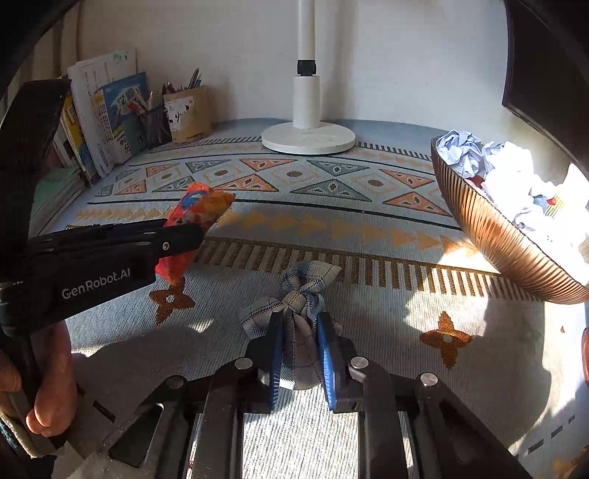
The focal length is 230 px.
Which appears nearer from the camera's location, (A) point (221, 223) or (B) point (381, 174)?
(A) point (221, 223)

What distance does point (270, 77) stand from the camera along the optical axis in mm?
344

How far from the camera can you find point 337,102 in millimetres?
368

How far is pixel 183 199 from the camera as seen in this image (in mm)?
163

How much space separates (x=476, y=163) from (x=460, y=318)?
0.142 metres

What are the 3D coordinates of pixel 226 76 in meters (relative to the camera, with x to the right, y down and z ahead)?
(-0.150, -0.392, 0.346)

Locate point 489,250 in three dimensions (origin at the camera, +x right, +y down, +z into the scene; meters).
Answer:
(0.152, -0.009, 0.131)

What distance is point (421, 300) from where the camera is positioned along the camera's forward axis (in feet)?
0.478

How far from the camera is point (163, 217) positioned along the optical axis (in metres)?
0.218

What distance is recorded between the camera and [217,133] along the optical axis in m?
0.412

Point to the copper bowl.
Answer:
(508, 243)

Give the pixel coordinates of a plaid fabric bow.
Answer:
(302, 306)

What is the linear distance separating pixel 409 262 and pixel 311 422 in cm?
13.8

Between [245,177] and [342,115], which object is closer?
[245,177]

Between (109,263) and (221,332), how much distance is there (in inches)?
3.39

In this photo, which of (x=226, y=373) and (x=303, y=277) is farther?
(x=303, y=277)

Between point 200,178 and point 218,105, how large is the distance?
275 mm

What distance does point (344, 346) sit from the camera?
0.089 meters

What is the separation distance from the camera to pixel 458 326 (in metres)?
0.129
